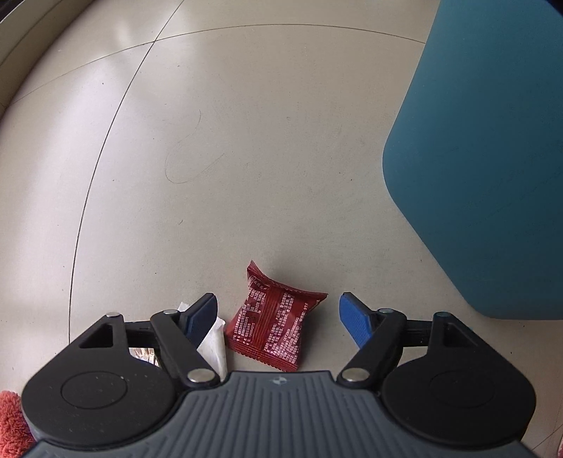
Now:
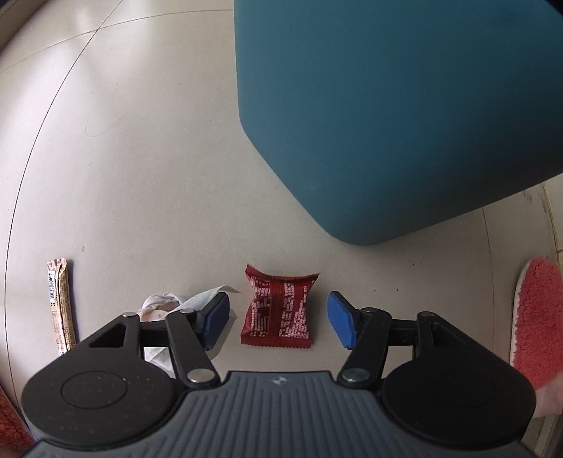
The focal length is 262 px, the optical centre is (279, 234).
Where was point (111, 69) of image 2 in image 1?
[175, 110]
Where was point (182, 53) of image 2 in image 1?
[261, 95]
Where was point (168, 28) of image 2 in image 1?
[236, 60]
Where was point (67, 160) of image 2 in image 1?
[139, 226]
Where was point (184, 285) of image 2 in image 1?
hidden
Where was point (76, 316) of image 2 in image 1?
hidden
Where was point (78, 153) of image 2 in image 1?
[153, 219]
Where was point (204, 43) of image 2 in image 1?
[285, 82]
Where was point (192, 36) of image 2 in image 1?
[268, 72]
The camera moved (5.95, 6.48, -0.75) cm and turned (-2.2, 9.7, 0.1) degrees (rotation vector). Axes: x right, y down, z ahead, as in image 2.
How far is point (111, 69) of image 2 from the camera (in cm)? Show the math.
Match in image 1: (175, 110)
Lens distortion: too large to triangulate
Estimated depth ~ 23.8 cm
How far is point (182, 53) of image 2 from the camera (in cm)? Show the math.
Match in image 1: (261, 95)
Lens distortion: too large to triangulate
Estimated depth ~ 25.5 cm
